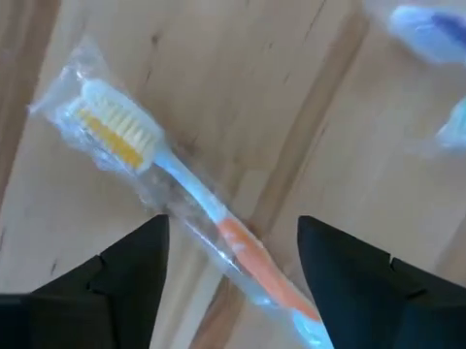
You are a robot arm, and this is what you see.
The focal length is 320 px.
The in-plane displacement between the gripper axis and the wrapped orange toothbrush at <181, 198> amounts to 0.018 metres to the left and 0.009 metres up.
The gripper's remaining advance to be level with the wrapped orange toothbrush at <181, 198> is 0.009 metres.
